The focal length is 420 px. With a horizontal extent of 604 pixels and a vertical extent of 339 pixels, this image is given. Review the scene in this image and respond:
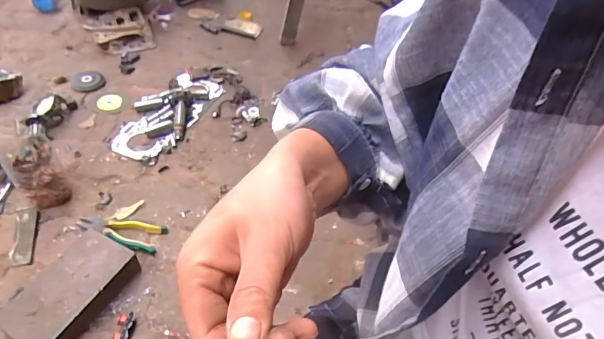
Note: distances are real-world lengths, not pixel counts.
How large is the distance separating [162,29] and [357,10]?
76.6 cm

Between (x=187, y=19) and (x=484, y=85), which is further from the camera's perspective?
(x=187, y=19)

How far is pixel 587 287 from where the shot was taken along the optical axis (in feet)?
0.647

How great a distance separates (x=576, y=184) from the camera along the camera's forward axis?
0.201 metres

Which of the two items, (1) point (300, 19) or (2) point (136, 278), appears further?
(1) point (300, 19)

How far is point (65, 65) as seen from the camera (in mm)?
1121

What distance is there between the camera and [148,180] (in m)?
0.957

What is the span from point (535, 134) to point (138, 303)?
77.1cm

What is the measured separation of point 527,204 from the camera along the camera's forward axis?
20.7 cm

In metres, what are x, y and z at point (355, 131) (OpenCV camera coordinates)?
(0.041, -0.029, 0.326)

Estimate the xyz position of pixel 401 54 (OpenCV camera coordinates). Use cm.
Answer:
(7.0, -8.1, 29.5)

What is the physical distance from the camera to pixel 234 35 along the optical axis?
131.0 centimetres

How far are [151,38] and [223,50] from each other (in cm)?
20.6

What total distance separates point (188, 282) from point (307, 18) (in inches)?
54.30

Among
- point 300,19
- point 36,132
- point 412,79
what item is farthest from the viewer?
point 300,19

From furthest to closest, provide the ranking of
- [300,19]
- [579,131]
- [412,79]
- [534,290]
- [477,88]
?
1. [300,19]
2. [412,79]
3. [477,88]
4. [534,290]
5. [579,131]

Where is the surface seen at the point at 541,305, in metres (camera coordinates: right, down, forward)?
(0.121, 0.069, 0.213)

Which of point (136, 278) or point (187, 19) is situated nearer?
point (136, 278)

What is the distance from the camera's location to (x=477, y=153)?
24.1cm

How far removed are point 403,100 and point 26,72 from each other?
43.42 inches

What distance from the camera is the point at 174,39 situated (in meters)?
1.240

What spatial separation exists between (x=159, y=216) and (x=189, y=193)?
0.290ft

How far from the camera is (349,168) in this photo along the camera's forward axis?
31.4cm
